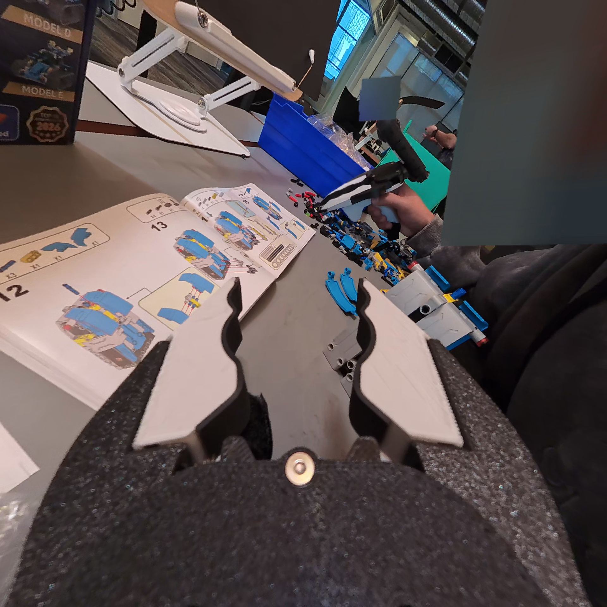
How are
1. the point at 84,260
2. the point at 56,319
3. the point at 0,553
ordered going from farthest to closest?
the point at 84,260 > the point at 56,319 > the point at 0,553

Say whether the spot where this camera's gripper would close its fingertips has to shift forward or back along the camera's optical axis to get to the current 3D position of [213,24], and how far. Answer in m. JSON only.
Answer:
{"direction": "forward", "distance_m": 0.110}

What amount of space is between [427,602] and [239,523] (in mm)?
30

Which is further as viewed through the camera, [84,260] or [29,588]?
[84,260]

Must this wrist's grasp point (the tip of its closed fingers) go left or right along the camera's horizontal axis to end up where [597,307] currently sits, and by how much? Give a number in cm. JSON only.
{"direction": "right", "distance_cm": 25.2}

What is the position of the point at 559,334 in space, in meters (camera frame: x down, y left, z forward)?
(0.029, -0.237, 0.236)

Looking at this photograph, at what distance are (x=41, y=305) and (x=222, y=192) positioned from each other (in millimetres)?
229

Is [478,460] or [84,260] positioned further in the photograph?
[84,260]

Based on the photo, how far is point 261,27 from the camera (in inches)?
13.15

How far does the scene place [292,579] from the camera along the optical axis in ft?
0.13

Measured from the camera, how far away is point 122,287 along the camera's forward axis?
0.16 meters

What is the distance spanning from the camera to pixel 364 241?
541 mm

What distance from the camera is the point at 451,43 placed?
4.64m

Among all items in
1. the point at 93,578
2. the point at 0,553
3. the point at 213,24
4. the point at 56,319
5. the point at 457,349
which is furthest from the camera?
the point at 457,349

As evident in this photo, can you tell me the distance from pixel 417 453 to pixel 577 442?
227 mm

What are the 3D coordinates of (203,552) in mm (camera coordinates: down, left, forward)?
(40, 16, 41)

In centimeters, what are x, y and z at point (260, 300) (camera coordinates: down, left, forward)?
(-0.3, 4.1, 24.3)

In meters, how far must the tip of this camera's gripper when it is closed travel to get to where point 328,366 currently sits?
0.11

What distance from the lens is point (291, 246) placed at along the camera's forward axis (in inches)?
13.12

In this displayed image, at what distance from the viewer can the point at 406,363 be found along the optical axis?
81mm

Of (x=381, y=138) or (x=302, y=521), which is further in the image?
(x=381, y=138)

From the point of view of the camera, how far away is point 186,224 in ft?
0.72

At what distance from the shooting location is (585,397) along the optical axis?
196 mm

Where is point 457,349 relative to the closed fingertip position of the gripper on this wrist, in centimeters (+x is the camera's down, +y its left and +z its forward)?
(8.9, -24.8, 25.8)

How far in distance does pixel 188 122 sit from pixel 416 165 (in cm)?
38.2

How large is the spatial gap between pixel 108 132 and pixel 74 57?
102 mm
